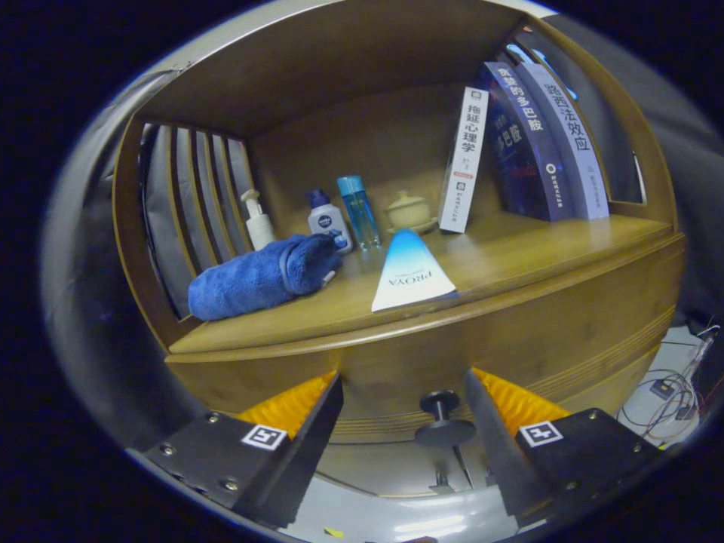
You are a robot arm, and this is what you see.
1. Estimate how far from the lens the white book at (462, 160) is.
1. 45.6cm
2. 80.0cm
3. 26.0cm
3
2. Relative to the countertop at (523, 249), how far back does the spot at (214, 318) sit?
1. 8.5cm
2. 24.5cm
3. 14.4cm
1
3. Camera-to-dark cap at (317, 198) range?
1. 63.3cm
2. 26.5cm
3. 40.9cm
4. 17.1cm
3
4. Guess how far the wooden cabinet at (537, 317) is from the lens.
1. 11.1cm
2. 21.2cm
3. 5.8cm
1
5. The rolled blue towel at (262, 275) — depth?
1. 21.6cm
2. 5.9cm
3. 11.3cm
1
